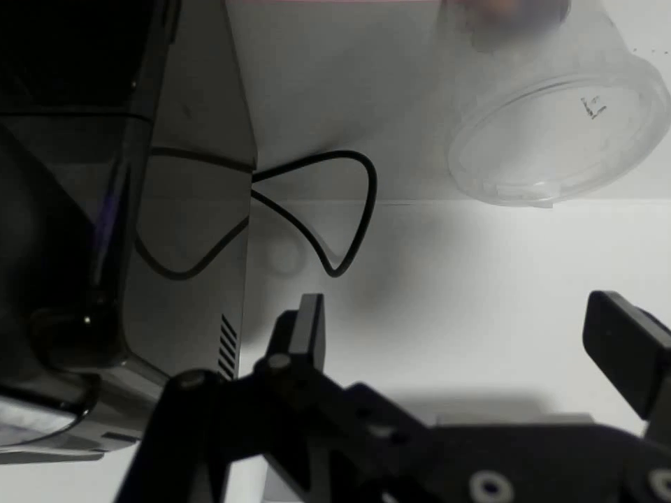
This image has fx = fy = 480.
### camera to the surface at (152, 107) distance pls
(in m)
0.169

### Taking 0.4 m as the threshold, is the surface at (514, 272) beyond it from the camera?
yep

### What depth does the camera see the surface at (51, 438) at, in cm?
16.9

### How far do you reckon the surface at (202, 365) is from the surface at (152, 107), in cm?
11.7

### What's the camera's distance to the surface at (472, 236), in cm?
50.3

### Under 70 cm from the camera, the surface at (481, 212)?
yep

